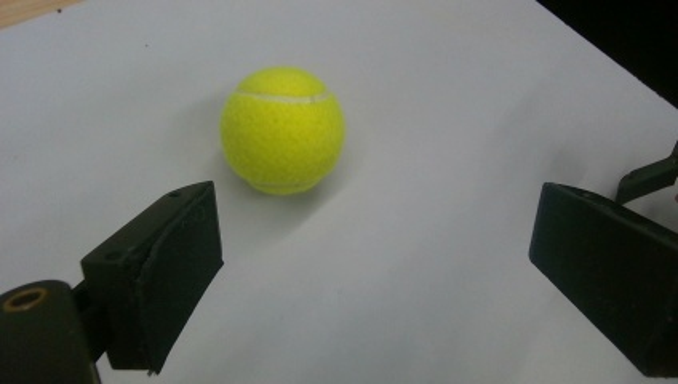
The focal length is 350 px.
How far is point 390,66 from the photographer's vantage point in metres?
0.281

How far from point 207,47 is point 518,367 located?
0.288 metres

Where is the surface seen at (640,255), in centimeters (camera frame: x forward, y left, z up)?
(6.9, -6.0, -1.3)

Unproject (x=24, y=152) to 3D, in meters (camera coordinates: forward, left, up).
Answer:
(0.183, 0.167, 0.021)

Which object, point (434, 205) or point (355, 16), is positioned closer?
point (434, 205)

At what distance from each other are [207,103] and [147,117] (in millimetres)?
36

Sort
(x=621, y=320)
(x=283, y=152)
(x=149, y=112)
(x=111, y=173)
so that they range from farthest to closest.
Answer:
(x=149, y=112), (x=111, y=173), (x=283, y=152), (x=621, y=320)

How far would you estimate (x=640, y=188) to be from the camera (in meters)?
0.232

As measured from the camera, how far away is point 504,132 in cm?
28.5

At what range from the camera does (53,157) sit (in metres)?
0.186

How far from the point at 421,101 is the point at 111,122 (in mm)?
213

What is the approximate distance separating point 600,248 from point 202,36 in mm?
260

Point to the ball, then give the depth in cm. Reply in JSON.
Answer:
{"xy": [282, 130], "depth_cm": 15.8}

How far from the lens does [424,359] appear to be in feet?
0.629

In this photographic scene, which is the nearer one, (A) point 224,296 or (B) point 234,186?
(A) point 224,296

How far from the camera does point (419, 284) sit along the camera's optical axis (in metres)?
0.210

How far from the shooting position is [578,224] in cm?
8.2

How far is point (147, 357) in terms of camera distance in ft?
0.212
